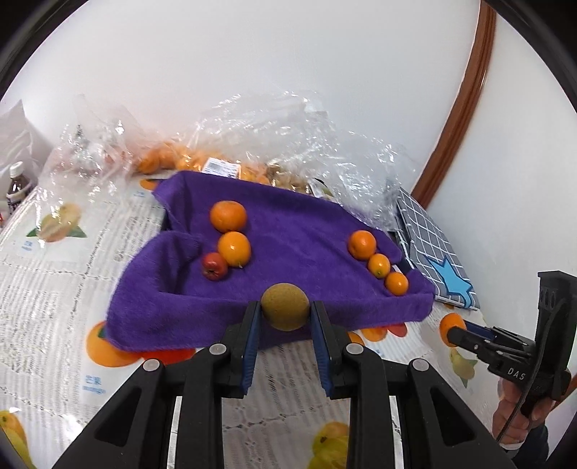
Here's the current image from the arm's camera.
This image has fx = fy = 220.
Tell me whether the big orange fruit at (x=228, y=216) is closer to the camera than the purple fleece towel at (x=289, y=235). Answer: yes
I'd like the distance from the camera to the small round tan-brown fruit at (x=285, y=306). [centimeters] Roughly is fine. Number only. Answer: 11
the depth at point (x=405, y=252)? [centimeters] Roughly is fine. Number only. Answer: 37
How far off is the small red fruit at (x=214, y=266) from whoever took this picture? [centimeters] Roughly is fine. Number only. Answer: 18
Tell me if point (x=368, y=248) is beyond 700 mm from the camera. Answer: no
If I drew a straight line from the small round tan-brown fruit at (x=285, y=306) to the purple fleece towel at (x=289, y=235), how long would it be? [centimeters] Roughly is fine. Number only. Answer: 19
